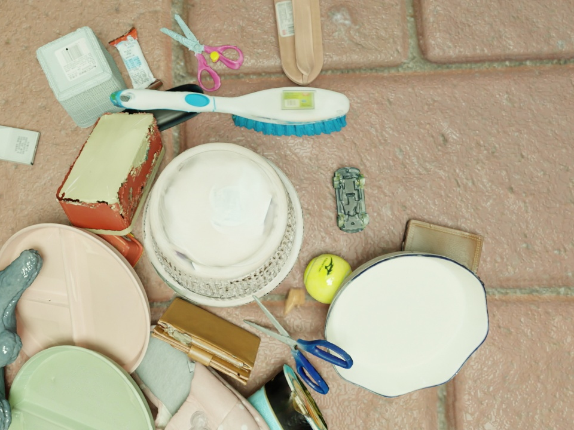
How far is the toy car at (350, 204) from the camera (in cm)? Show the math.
Edges: (347, 166), (353, 232)
True size ≈ 9.1 cm
Size in the image = sqrt((353 - 347)^2 + (232 - 166)^2) = 66 px
Focal length ≈ 550 px
Depth = focal length * true size / size in the image = 550 * 9.1 / 66 = 75.8 cm
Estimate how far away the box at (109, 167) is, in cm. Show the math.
Edges: (145, 112), (94, 232)
True size ≈ 16.7 cm
Size in the image = sqrt((145 - 94)^2 + (232 - 112)^2) = 130 px
Depth = focal length * true size / size in the image = 550 * 16.7 / 130 = 70.7 cm
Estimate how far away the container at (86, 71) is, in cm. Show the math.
Edges: (51, 41), (93, 125)
True size ≈ 12.6 cm
Size in the image = sqrt((93 - 51)^2 + (125 - 41)^2) = 94 px
Depth = focal length * true size / size in the image = 550 * 12.6 / 94 = 73.7 cm
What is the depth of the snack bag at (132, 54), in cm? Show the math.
Edges: (128, 31), (160, 89)
True size ≈ 9.5 cm
Size in the image = sqrt((160 - 128)^2 + (89 - 31)^2) = 66 px
Depth = focal length * true size / size in the image = 550 * 9.5 / 66 = 79.2 cm
